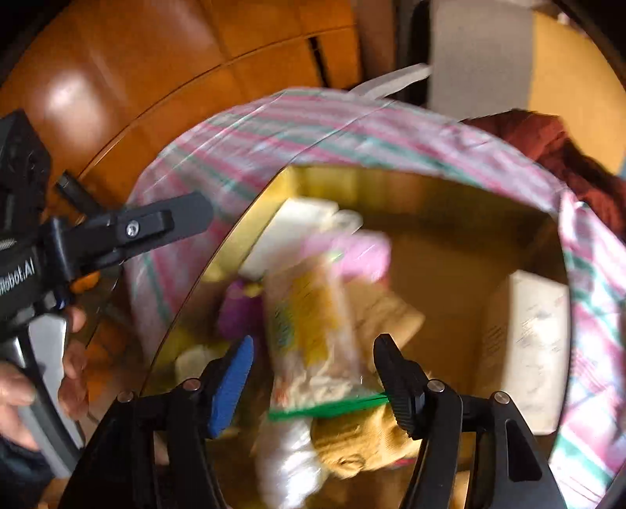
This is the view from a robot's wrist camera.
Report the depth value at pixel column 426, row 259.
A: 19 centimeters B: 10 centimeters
A: 19 centimeters
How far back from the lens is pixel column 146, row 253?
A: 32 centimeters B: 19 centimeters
A: 32 centimeters
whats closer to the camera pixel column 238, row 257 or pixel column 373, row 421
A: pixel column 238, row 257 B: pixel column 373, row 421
B: pixel column 373, row 421
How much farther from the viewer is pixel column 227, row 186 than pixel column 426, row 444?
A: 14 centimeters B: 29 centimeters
B: 29 centimeters
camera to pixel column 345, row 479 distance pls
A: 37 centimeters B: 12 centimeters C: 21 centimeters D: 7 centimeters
B: 12 centimeters
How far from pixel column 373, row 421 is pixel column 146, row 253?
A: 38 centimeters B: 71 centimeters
A: 38 centimeters
